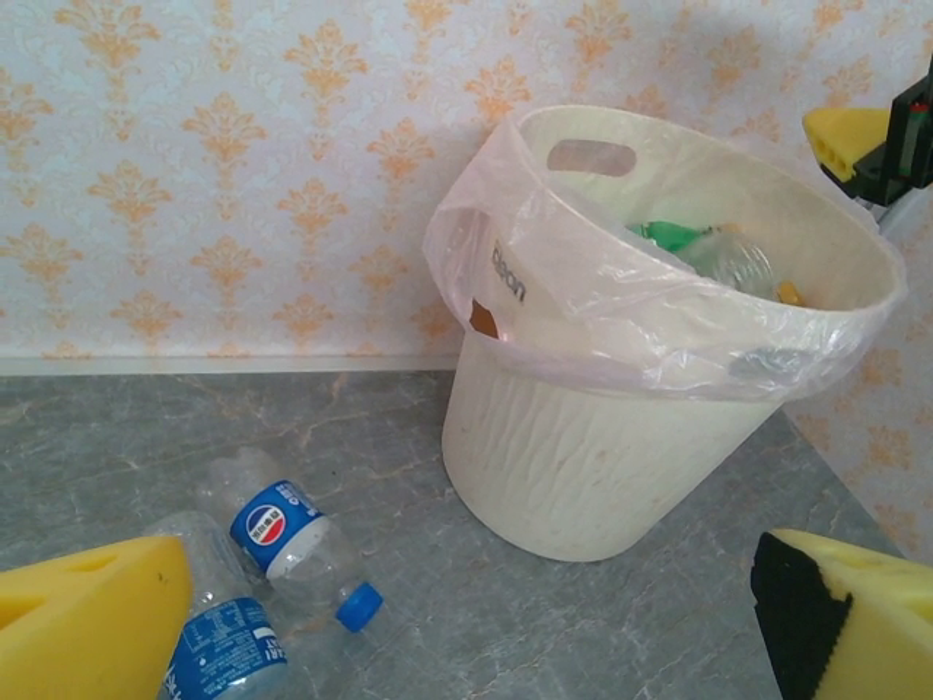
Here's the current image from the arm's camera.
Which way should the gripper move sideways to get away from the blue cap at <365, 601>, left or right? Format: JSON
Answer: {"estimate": "right"}
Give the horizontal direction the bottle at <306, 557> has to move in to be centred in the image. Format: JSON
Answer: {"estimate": "right"}
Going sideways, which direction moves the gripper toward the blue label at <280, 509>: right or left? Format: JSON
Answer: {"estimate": "left"}
